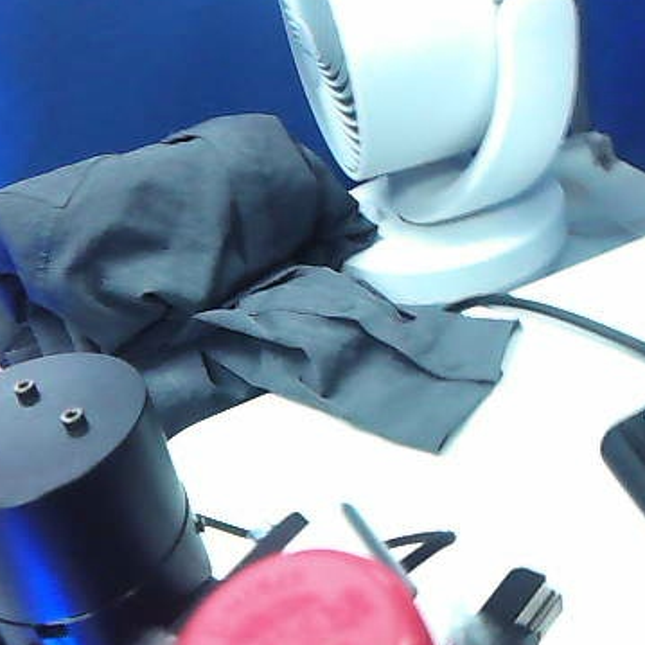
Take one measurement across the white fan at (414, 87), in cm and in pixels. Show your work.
Physical span ~ 20.0 cm
Opposite edges: (312, 113), (579, 47)
Apparent span = sqrt((579 - 312)**2 + (113 - 47)**2) = 275 px
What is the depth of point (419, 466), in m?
0.433
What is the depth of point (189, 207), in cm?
50.9
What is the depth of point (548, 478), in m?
0.408
